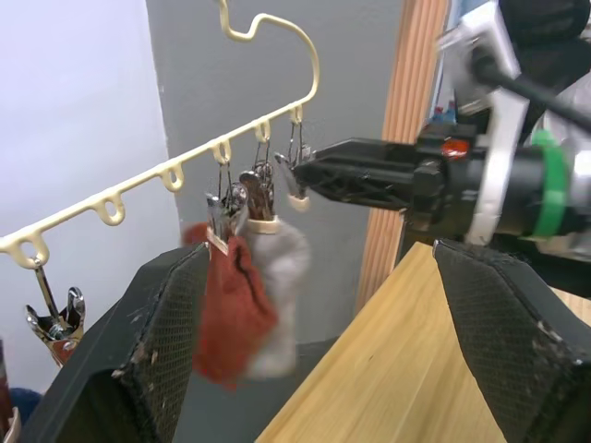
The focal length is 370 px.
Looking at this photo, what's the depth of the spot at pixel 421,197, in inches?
7.1 inches
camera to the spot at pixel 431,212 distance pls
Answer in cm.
18.1 centimetres
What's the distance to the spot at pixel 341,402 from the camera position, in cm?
34.5 centimetres
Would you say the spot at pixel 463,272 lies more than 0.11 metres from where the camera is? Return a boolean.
false
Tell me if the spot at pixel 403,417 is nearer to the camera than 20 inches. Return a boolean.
true
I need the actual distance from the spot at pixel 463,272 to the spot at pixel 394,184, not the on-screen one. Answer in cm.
10.0 centimetres
